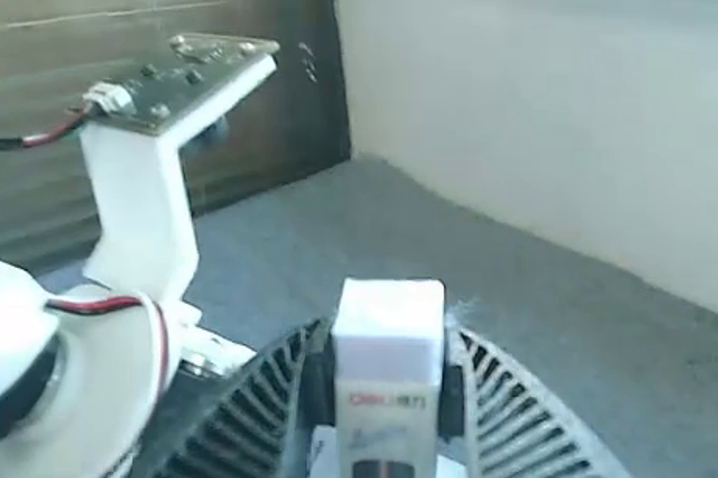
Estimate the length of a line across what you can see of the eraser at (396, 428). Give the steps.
True size ≈ 1.8 cm
Opposite edges: (335, 428), (436, 428)
Size in the image = 436 − 335 = 101 px
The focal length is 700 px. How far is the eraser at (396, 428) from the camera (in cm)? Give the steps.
Distance = focal length × true size ÷ size in the image = 700 × 1.8 ÷ 101 = 12.5 cm
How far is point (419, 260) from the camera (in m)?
0.621
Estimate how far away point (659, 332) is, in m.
0.528
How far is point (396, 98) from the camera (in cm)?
73.5
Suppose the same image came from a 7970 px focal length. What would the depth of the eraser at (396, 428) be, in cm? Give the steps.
Distance = focal length × true size ÷ size in the image = 7970 × 1.8 ÷ 101 = 142.0 cm
